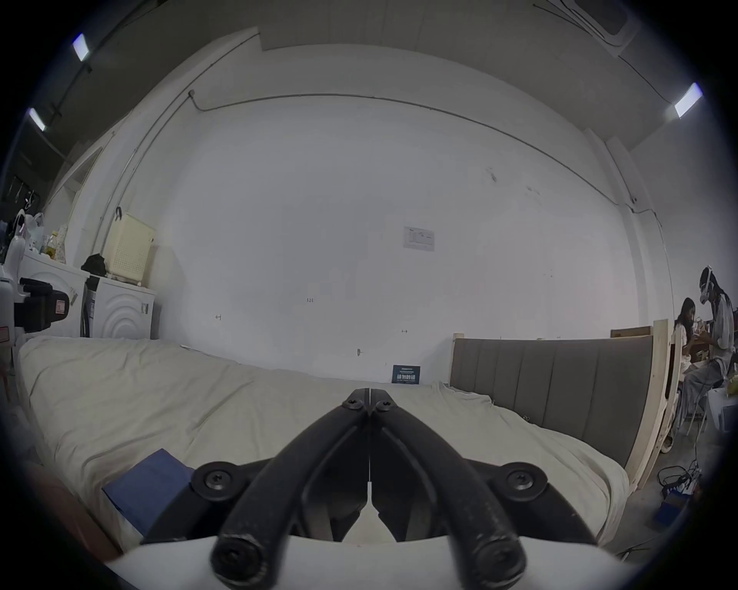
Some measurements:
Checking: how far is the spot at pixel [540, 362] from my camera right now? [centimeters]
53.9 centimeters
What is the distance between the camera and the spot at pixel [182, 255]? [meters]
1.305 meters
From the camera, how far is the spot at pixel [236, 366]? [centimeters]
103.7 centimeters
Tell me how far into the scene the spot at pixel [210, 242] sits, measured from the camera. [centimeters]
134.0 centimeters
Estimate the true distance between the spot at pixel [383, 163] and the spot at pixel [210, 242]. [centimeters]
148.4 centimeters
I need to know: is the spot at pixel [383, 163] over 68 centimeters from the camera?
yep
